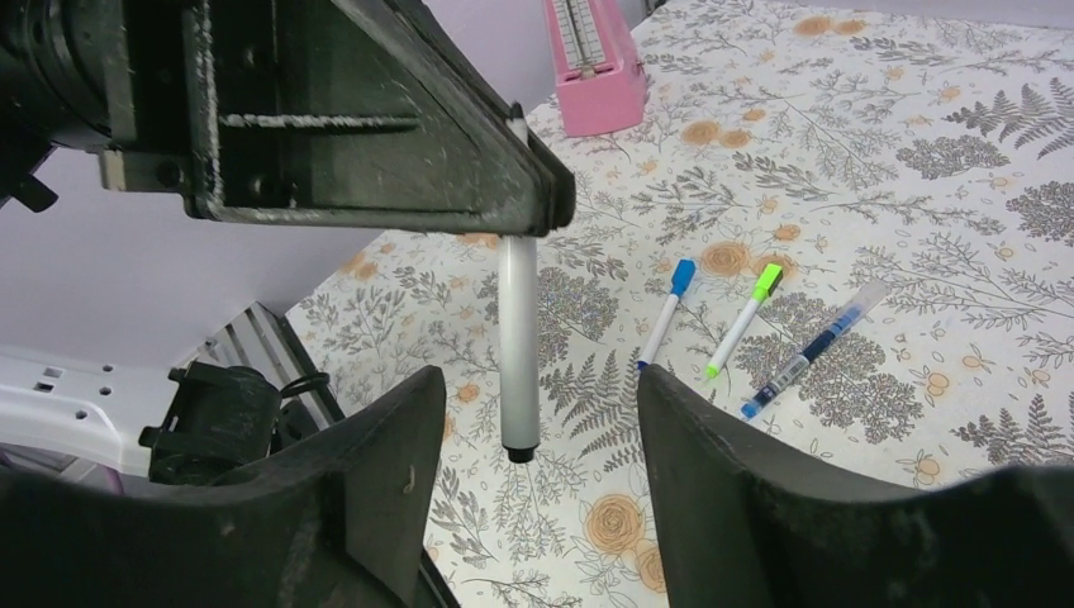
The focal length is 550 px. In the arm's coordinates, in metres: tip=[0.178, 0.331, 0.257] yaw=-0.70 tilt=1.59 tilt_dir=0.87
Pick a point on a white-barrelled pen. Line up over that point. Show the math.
White-barrelled pen: at (516, 259)
Where the gripper would land: (694, 595)
Error right in the image ≈ 0.008 m (as if seen from straight overhead; perspective puts the point's pixel left of the landing spot)
Error up in the image ≈ 0.011 m
Image right, in the arm's axes = (cos(yaw), sin(yaw)) = (cos(-0.70), sin(-0.70)) = (0.765, -0.644)
Image up, in the arm's axes = (-sin(yaw), cos(yaw)) = (0.644, 0.765)
Move = error right · image right + error up · image up = 0.008 · (0.765, -0.644) + 0.011 · (0.644, 0.765) = (0.013, 0.003) m
Goal = tip + move = (0.178, 0.331) + (0.013, 0.003) = (0.191, 0.334) m
Distance to move = √(0.013² + 0.003²) = 0.013 m
Lined up before the move (within 0.02 m)? 0.013 < 0.02, so yes
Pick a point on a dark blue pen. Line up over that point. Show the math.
Dark blue pen: at (870, 294)
Where the gripper would land: (694, 595)
Error right in the image ≈ 0.162 m
Error up in the image ≈ 0.186 m
Image right, in the arm's axes = (cos(yaw), sin(yaw)) = (cos(-0.70), sin(-0.70)) = (0.765, -0.644)
Image up, in the arm's axes = (-sin(yaw), cos(yaw)) = (0.644, 0.765)
Move = error right · image right + error up · image up = 0.162 · (0.765, -0.644) + 0.186 · (0.644, 0.765) = (0.244, 0.038) m
Goal = tip + move = (0.178, 0.331) + (0.244, 0.038) = (0.422, 0.369) m
Distance to move = √(0.244² + 0.038²) = 0.247 m
Lined up before the move (within 0.02 m)? 0.247 ≥ 0.02, so no
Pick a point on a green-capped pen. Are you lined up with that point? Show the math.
Green-capped pen: at (770, 279)
Where the gripper would land: (694, 595)
Error right in the image ≈ 0.098 m
Error up in the image ≈ 0.212 m
Image right, in the arm's axes = (cos(yaw), sin(yaw)) = (cos(-0.70), sin(-0.70)) = (0.765, -0.644)
Image up, in the arm's axes = (-sin(yaw), cos(yaw)) = (0.644, 0.765)
Move = error right · image right + error up · image up = 0.098 · (0.765, -0.644) + 0.212 · (0.644, 0.765) = (0.211, 0.099) m
Goal = tip + move = (0.178, 0.331) + (0.211, 0.099) = (0.389, 0.430) m
Distance to move = √(0.211² + 0.099²) = 0.233 m
Lined up (within 0.02 m)? 0.233 ≥ 0.02, so no
